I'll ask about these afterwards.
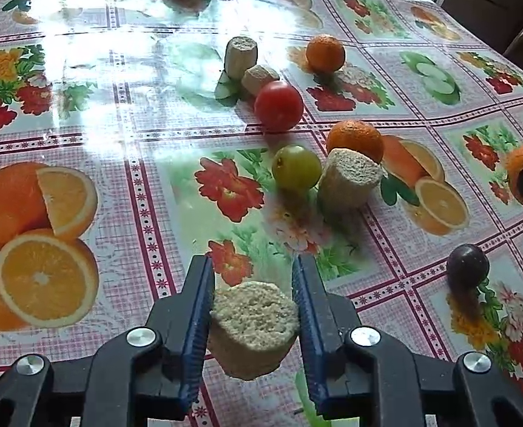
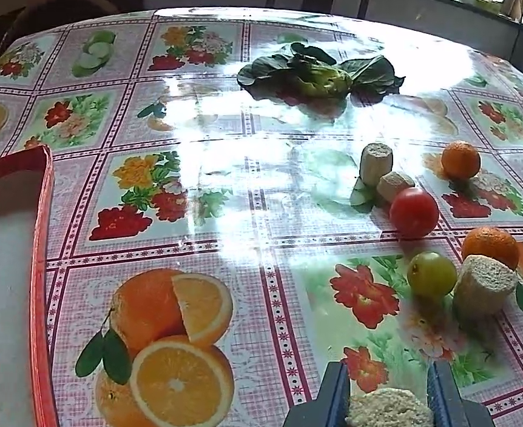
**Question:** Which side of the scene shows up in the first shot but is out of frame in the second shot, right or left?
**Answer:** right

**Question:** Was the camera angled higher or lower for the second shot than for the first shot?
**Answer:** higher

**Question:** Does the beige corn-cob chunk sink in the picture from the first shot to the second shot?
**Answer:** yes

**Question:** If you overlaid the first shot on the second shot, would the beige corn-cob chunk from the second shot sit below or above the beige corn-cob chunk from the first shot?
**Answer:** below

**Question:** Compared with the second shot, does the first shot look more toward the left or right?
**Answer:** right

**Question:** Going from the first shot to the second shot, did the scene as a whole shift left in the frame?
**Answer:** no

